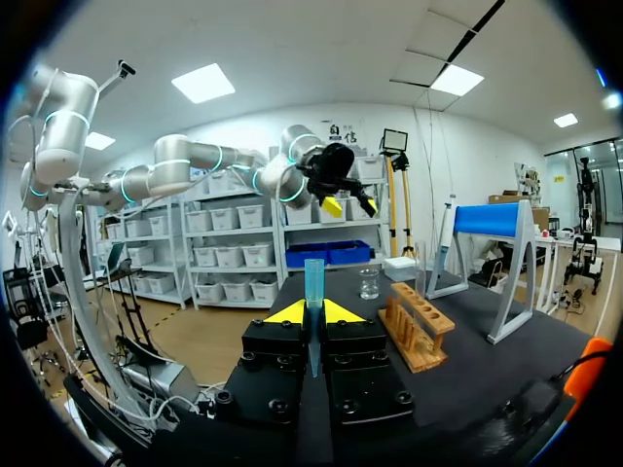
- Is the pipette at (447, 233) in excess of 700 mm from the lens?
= no
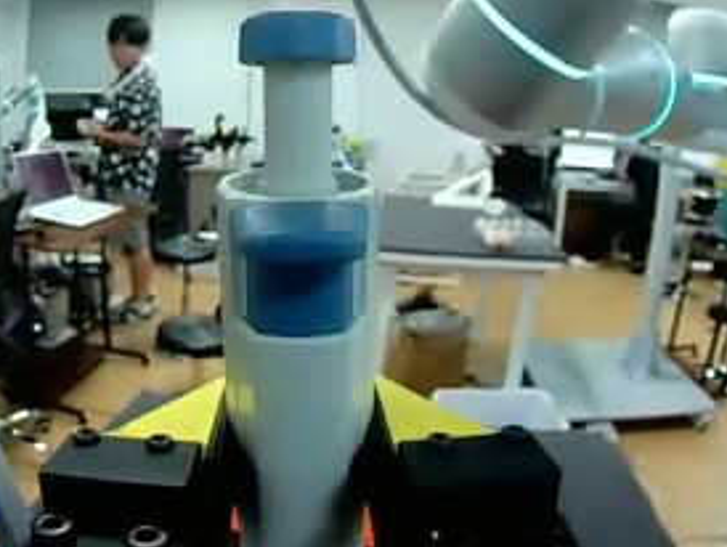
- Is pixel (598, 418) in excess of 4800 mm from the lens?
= no
